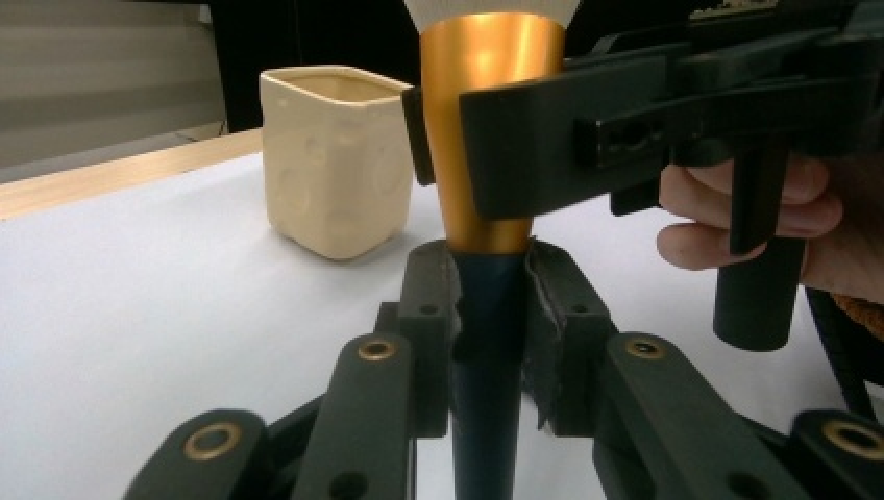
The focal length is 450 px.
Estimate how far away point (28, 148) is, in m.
1.174
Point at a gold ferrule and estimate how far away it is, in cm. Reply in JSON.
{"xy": [495, 48], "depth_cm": 7.6}
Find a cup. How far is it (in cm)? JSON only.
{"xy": [338, 169], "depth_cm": 26.3}
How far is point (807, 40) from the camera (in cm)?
9.0
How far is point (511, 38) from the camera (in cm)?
7.6
